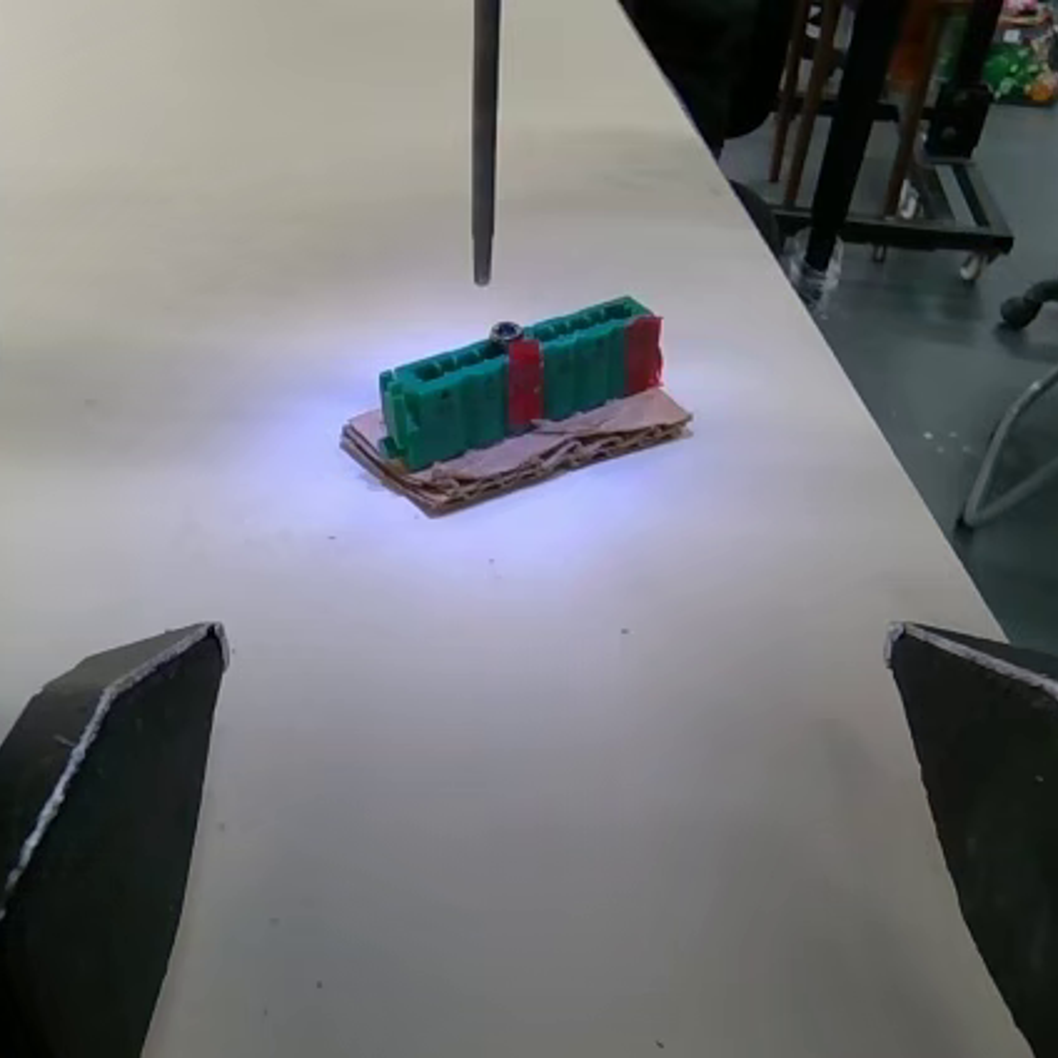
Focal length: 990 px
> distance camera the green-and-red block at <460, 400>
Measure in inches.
6.1 inches
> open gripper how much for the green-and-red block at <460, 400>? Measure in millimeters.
15 millimeters
